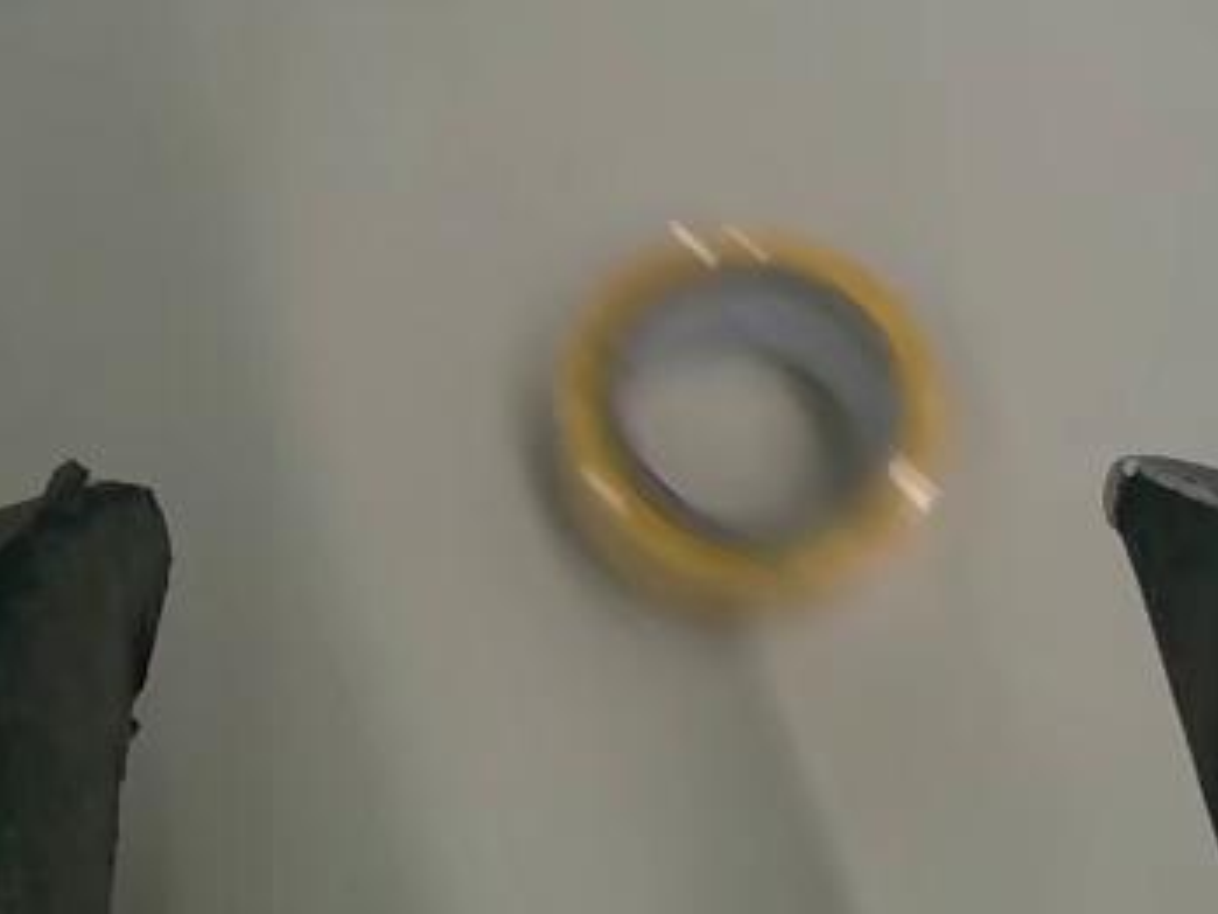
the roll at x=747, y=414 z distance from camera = 16.4cm
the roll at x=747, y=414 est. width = 4.5cm
